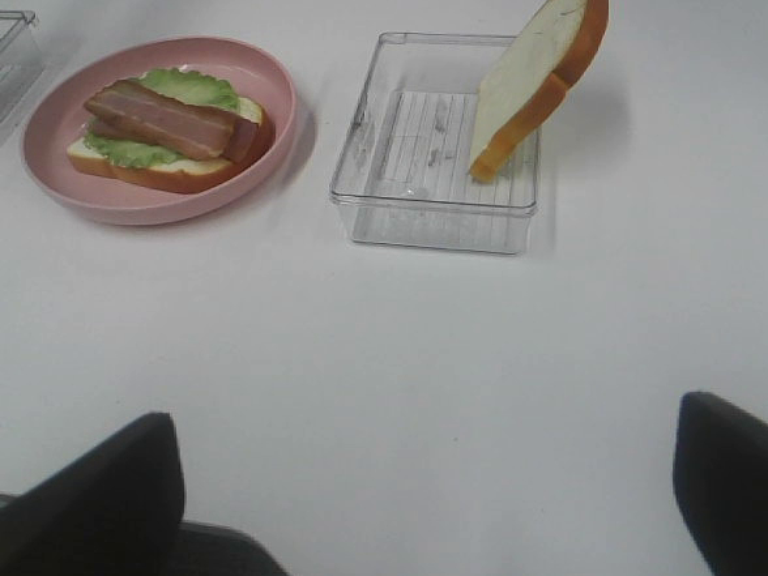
For alignment with the bread slice located at [546, 59], how should the TCP move across and up or down in its own frame?
3.5 inches right; 2.1 inches up
